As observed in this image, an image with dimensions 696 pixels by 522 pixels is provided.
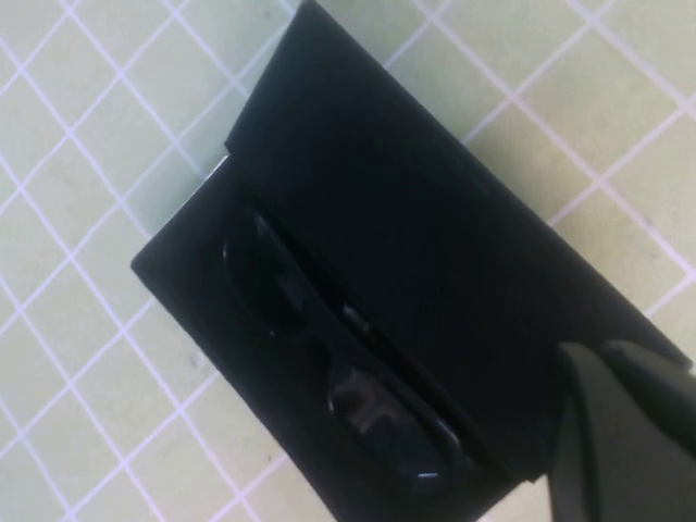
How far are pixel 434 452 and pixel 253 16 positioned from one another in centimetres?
20.6

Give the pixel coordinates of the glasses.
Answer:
(383, 418)

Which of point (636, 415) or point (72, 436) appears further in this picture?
point (72, 436)

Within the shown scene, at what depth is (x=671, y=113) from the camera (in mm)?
246

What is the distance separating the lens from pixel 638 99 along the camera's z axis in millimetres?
250

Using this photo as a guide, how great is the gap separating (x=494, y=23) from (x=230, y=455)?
0.214 meters

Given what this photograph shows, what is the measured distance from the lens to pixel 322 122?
234 mm

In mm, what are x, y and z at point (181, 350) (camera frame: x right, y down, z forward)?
(-76, 35, 304)

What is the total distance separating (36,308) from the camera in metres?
0.330

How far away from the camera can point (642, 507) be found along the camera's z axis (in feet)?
0.221

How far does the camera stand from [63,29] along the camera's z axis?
0.334m

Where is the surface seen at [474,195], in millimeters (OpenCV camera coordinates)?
(41, -25, 208)

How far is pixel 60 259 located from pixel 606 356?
286 millimetres

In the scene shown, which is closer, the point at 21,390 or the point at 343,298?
the point at 343,298

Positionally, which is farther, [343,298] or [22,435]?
[22,435]

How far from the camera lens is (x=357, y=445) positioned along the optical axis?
243mm

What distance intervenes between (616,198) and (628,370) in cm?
16.3

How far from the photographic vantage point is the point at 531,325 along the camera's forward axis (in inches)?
8.18

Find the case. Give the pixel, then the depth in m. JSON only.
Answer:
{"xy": [435, 219], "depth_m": 0.217}
